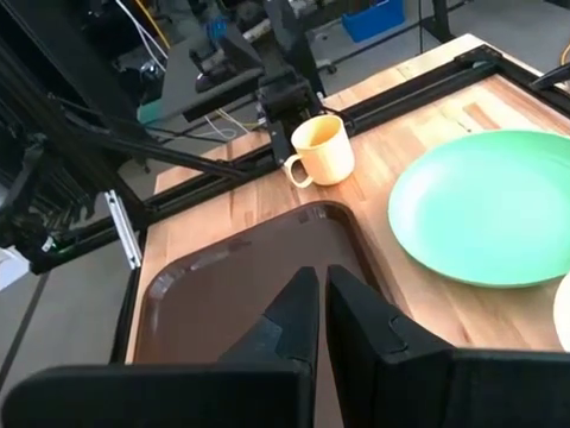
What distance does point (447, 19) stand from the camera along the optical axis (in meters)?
2.504

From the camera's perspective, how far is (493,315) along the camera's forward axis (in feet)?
1.290

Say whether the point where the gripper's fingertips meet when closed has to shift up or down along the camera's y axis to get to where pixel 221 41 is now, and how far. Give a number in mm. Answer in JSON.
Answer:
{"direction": "up", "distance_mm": 237}

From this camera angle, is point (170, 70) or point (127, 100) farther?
point (127, 100)

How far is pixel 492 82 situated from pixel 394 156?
0.743ft

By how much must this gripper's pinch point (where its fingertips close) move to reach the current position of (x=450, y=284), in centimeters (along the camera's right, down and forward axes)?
(17.8, 6.2, 32.7)

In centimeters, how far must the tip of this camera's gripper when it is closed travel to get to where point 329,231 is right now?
46.6

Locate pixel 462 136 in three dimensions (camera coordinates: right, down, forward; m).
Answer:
(0.279, -0.123, 0.605)

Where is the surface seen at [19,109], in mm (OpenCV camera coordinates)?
(-414, -162, 591)

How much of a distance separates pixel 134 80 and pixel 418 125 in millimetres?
3332

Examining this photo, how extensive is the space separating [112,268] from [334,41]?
93.22 inches

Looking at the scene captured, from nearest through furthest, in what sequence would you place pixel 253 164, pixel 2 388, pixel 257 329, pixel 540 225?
pixel 257 329
pixel 540 225
pixel 253 164
pixel 2 388

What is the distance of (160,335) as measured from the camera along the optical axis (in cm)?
55.5

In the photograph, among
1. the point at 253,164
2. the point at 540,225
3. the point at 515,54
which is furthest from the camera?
the point at 515,54

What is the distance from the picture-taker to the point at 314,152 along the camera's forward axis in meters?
0.596

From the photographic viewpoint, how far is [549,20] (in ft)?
7.195

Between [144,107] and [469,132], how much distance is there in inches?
131.30

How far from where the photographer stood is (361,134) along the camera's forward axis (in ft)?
2.335

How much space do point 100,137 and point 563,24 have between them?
2530 mm

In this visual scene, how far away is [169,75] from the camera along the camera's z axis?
1190mm

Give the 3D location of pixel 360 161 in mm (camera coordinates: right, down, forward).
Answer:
(129, -90, 659)

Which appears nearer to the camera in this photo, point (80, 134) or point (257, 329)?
point (257, 329)

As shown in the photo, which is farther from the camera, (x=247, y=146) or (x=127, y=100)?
(x=127, y=100)

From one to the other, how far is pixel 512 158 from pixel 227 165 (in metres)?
0.466

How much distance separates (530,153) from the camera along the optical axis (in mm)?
501

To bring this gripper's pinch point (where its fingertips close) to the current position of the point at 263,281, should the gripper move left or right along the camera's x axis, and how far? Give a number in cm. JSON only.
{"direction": "left", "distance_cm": 4.1}

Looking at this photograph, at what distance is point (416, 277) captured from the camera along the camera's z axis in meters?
0.460
